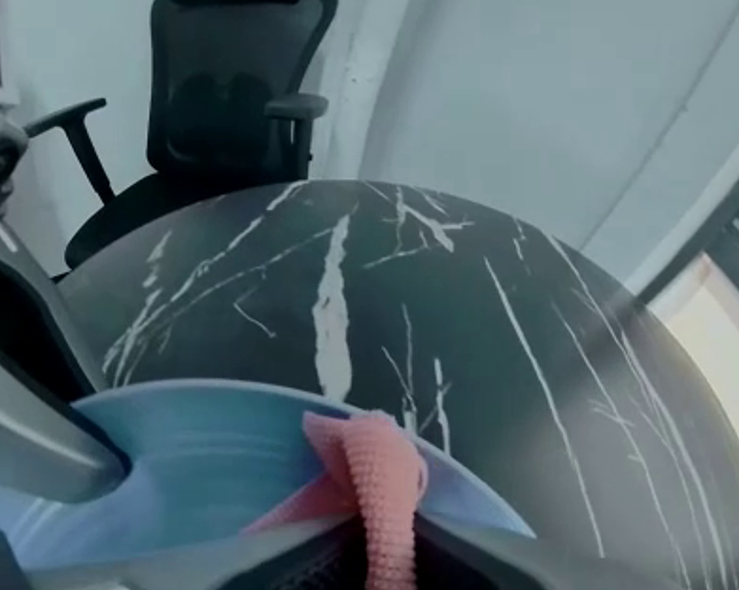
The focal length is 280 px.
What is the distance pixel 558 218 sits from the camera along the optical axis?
457mm

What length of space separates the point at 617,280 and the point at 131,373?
568mm

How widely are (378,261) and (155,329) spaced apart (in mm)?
158

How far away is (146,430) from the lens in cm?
8.0

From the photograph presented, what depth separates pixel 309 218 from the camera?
252 millimetres

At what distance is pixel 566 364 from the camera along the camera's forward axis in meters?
0.190

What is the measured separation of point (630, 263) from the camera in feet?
1.149

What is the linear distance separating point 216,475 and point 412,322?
13.9 cm

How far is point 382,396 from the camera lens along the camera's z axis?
0.458 ft

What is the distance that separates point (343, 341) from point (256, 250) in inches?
3.96

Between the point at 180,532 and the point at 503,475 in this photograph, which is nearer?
the point at 180,532

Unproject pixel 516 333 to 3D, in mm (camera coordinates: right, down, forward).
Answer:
(113, 26, 201)

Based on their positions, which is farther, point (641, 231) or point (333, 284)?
point (641, 231)

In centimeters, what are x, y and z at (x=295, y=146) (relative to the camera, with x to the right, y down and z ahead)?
(-15.3, -31.2, 58.3)

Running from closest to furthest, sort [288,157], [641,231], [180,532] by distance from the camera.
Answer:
[180,532] < [641,231] < [288,157]

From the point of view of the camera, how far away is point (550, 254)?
1.105 feet

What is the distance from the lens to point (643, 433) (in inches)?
6.03

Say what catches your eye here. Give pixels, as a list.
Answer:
- pink cloth (380, 520)
- black office chair (227, 46)
